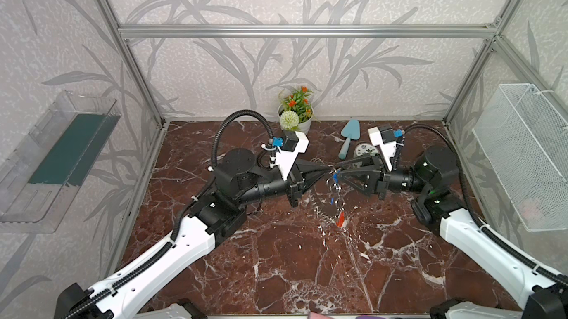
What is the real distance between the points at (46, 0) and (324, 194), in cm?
90.3
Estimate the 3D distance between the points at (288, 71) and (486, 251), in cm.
83.9
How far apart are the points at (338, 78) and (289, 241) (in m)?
0.619
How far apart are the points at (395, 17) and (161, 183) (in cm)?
95.2
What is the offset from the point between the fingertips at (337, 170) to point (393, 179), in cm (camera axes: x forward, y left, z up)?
-3.3, -11.2, -1.6
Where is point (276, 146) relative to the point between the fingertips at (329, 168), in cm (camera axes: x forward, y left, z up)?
-7.5, 10.5, 4.7
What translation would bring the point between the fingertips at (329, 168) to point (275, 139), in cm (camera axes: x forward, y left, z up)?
-9.0, 10.7, 5.8
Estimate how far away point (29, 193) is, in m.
0.651
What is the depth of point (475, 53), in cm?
106.0
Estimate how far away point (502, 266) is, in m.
0.473
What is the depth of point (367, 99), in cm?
122.5
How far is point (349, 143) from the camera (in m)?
1.147
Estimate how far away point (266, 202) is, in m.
0.998
